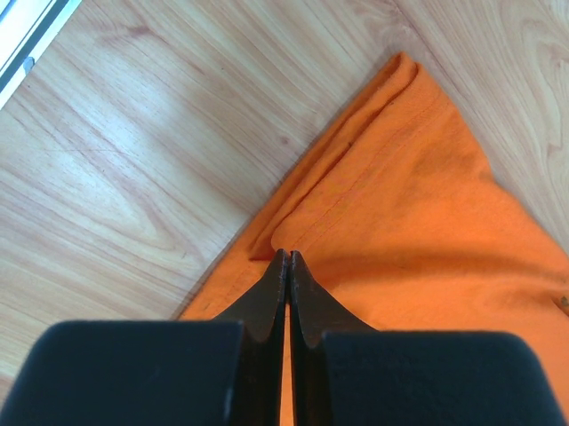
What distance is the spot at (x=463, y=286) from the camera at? 0.198 metres.
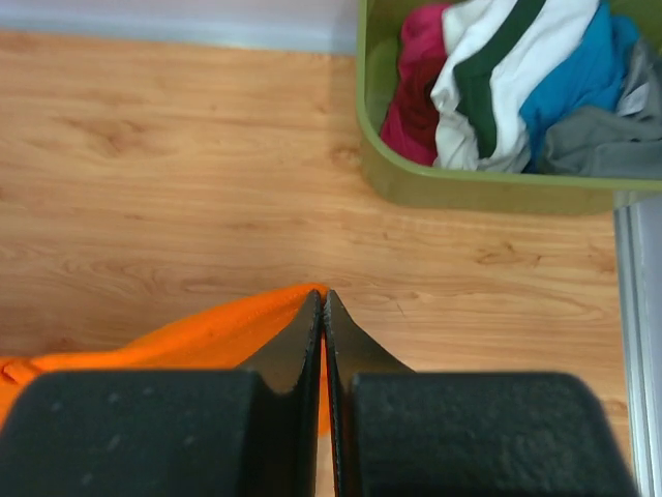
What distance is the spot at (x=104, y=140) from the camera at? 0.537 metres.
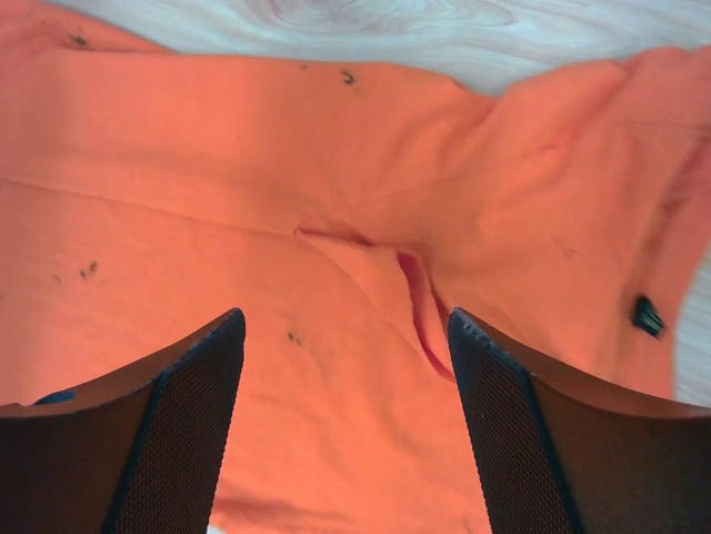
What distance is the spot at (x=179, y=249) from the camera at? 0.278 metres.
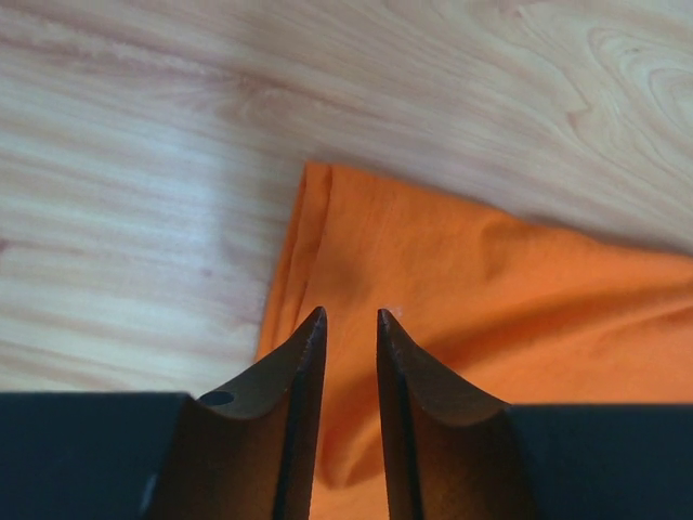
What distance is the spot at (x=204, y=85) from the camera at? 0.132 metres.
